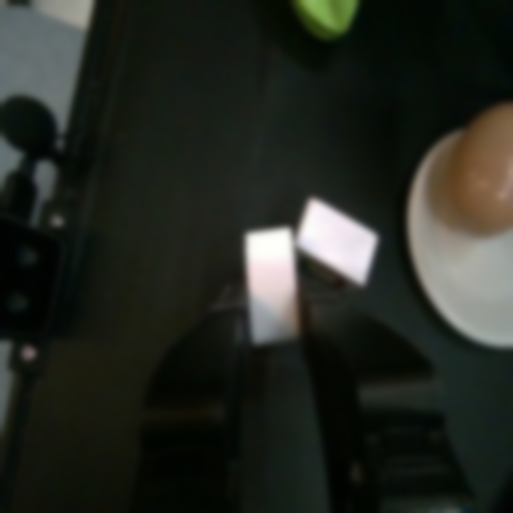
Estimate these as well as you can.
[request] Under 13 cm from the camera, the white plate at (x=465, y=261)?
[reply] Nope.
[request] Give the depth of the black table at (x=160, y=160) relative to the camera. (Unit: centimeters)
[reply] 21.3 cm.
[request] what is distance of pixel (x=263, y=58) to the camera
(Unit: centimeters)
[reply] 22.9 cm.
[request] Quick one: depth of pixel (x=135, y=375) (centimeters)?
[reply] 18.8 cm.
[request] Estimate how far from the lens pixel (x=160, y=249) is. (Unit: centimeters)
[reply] 20.2 cm.
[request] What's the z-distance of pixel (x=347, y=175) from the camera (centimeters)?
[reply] 21.5 cm.
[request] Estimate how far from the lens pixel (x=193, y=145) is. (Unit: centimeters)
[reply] 21.5 cm.
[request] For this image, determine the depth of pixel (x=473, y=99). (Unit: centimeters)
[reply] 22.9 cm.
